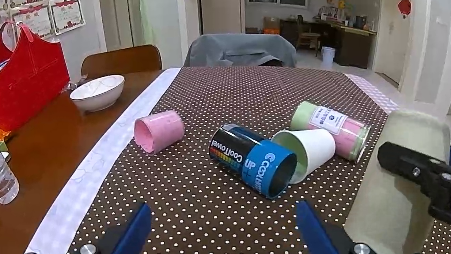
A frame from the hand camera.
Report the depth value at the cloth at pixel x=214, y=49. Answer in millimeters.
962 millimeters
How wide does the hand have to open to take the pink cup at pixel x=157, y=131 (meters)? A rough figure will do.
0.06 meters
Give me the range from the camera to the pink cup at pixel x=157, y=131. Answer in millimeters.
347 millimeters
